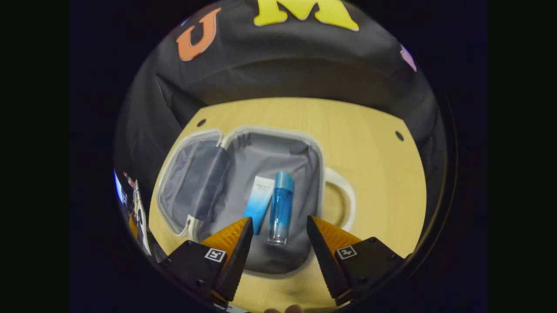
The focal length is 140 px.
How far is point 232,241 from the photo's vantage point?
83 millimetres

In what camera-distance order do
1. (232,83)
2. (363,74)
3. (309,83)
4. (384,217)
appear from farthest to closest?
(232,83) > (309,83) > (363,74) > (384,217)

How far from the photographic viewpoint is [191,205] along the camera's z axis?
0.22 metres

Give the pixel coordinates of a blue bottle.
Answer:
[280, 208]

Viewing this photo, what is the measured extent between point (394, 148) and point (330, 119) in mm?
257

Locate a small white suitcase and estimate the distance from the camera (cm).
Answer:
(317,149), 24.8 cm

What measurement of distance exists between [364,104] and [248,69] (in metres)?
0.48

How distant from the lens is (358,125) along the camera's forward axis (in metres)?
0.41

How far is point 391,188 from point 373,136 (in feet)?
0.68

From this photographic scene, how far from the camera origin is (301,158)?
317 millimetres

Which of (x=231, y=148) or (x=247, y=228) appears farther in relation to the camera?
(x=231, y=148)

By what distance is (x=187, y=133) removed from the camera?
52.7 cm

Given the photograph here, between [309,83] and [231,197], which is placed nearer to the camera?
[231,197]

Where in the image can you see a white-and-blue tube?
[259,201]

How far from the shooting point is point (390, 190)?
0.826 ft

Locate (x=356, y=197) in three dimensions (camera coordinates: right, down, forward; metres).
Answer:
(0.176, 0.099, 0.266)

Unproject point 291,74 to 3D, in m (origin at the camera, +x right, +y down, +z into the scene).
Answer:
(0.043, -0.347, 0.404)

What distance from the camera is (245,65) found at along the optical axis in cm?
40.7

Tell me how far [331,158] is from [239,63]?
52.7 cm

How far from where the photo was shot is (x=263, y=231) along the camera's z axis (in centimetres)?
23.7
